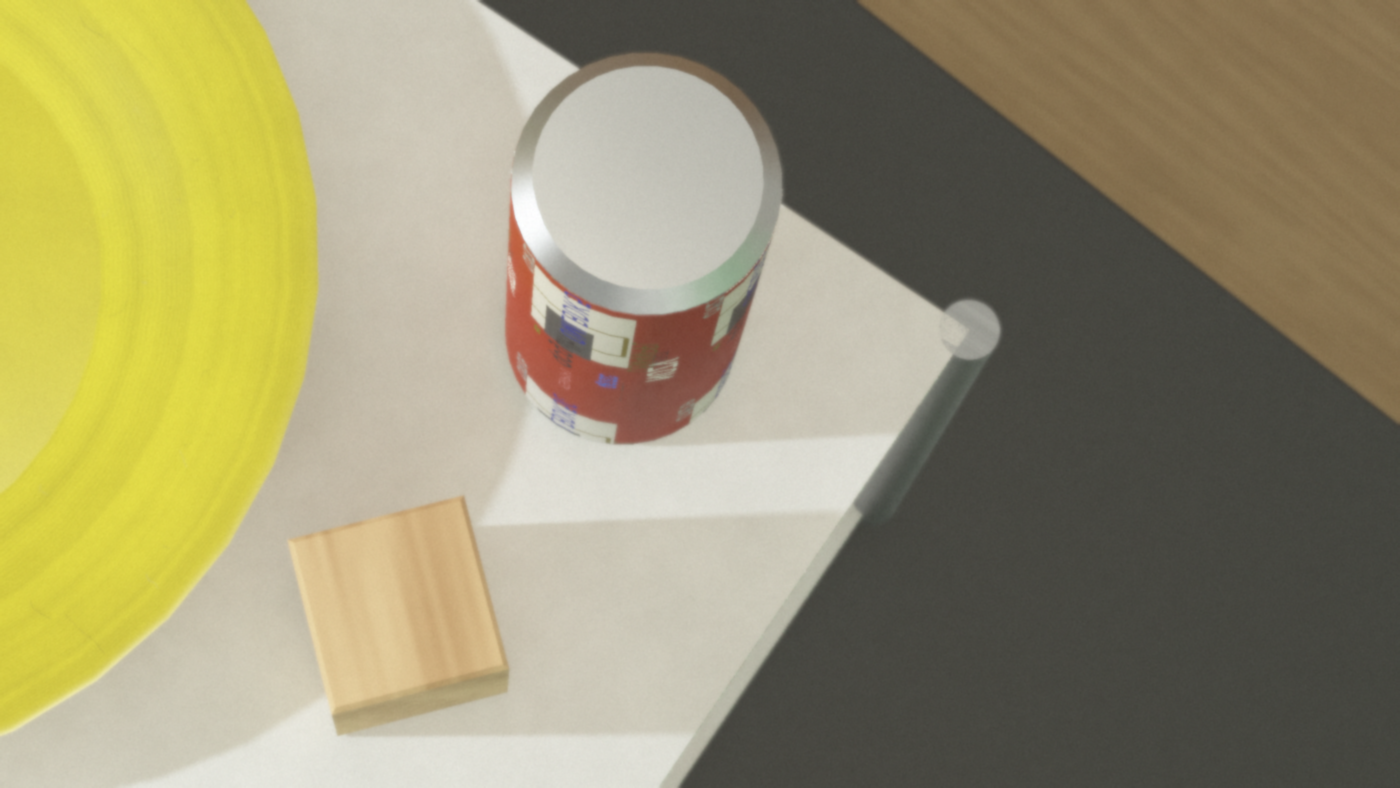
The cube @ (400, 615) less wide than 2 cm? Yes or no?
no
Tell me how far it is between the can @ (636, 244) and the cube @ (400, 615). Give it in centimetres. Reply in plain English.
About 12.0 cm, straight-line.
